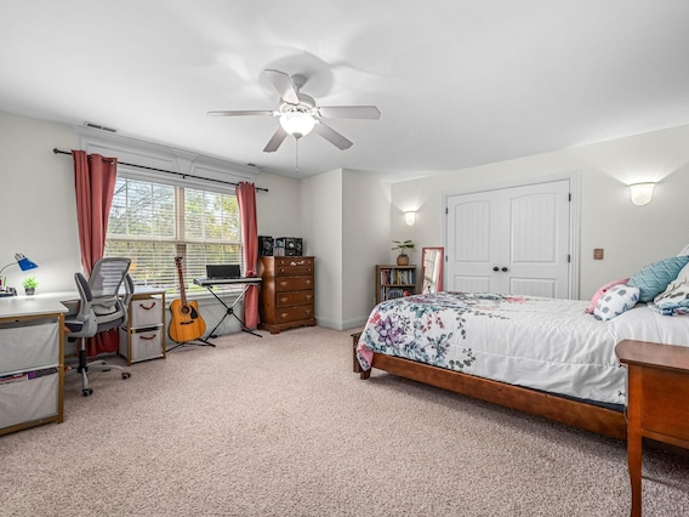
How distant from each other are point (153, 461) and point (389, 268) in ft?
13.4

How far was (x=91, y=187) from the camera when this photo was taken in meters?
3.30

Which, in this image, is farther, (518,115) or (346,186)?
(346,186)

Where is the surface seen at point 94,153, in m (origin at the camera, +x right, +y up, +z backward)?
(-2.67, 1.12, -3.35)

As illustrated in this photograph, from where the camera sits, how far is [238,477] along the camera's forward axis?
5.15ft

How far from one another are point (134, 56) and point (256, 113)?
84 cm

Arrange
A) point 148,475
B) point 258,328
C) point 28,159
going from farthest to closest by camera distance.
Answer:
point 258,328 → point 28,159 → point 148,475

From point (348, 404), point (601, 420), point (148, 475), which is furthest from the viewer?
point (348, 404)

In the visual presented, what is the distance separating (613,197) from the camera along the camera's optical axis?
12.4 ft

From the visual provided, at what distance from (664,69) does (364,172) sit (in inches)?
134

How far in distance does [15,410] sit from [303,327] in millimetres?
3430

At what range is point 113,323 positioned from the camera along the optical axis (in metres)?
2.86

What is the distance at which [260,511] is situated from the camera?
1362 mm

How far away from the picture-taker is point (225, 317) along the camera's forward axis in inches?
174

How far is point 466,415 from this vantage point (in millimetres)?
2264

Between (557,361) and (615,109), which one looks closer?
(557,361)

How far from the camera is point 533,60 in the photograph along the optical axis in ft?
7.40

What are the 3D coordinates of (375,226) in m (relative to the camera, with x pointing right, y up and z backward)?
(0.50, 0.53, -5.48)

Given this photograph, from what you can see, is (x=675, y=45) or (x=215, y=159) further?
(x=215, y=159)

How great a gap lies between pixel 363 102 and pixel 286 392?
249cm

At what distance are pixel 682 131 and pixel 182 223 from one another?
5.54 meters

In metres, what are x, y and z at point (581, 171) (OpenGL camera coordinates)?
(2.76, 1.01, -3.98)

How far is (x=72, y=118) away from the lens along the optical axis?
302cm
